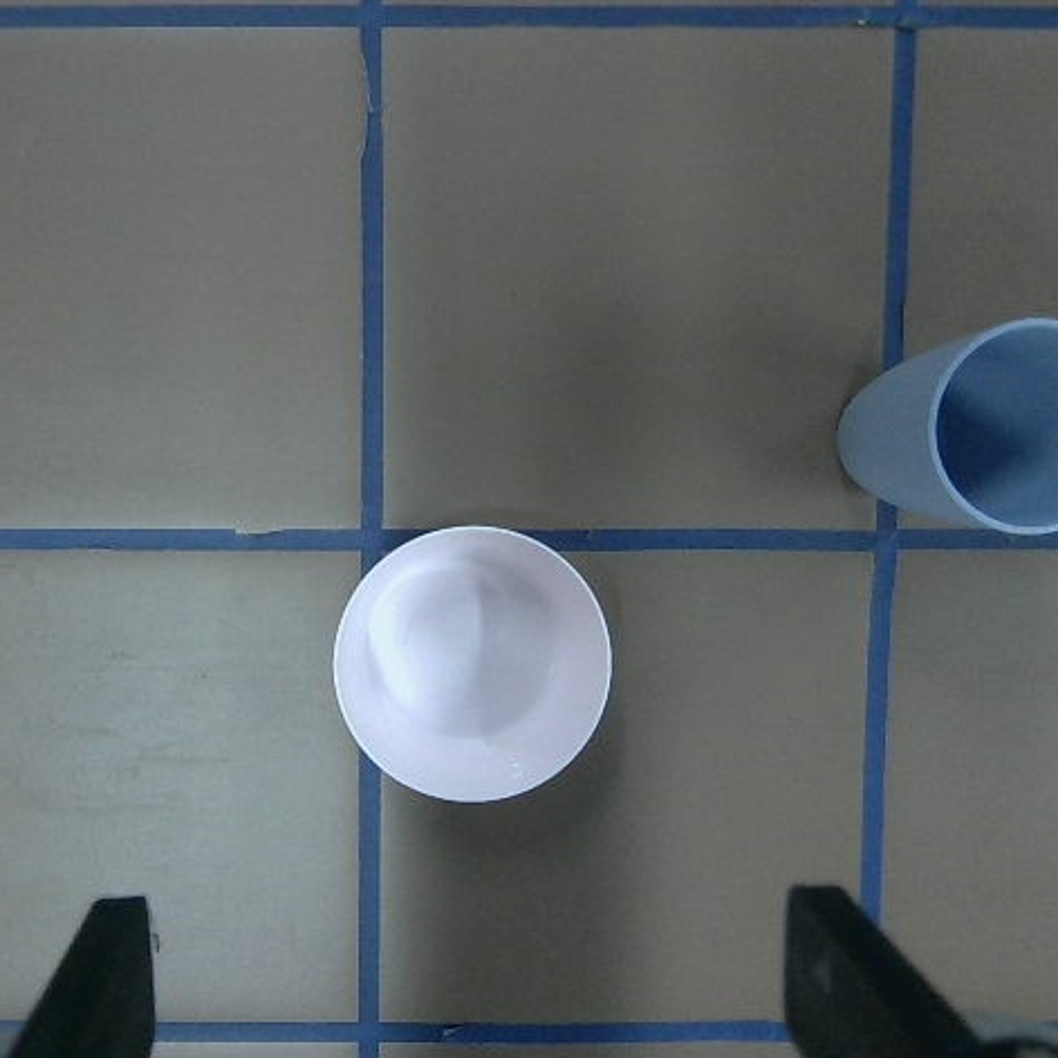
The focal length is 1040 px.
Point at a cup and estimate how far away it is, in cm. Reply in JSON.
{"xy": [973, 431], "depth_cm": 46.3}
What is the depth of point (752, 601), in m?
0.490
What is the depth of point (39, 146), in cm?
47.8
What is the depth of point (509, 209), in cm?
47.8
